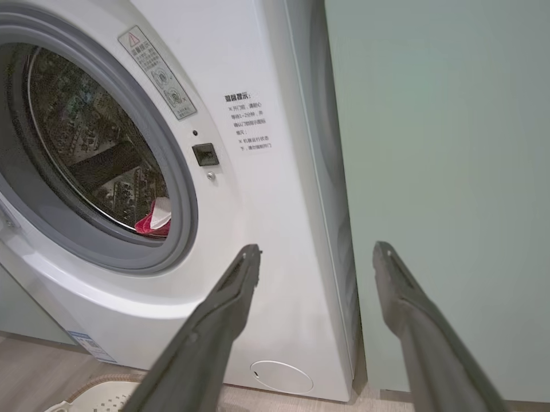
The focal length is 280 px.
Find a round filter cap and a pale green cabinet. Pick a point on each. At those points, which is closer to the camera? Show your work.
Round filter cap: pixel (282, 376), depth ≈ 45.9 cm
Pale green cabinet: pixel (492, 201), depth ≈ 23.0 cm
Compare the depths: 23.0 < 45.9
Closer to the camera: pale green cabinet
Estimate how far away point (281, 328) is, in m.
0.380
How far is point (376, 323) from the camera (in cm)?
34.1
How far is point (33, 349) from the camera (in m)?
0.756
